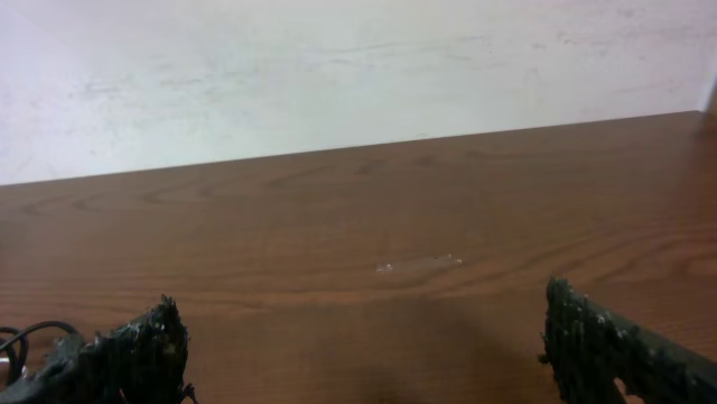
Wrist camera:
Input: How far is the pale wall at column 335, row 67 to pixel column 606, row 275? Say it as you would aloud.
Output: Four hundred thirty-three millimetres
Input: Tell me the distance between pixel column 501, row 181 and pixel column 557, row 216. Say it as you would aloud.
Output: Ninety-one millimetres
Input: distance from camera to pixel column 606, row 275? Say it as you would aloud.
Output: Three hundred twelve millimetres
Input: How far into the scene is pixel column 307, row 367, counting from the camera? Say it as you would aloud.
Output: Two hundred seventy-one millimetres
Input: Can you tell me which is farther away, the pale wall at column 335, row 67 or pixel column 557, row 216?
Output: The pale wall at column 335, row 67
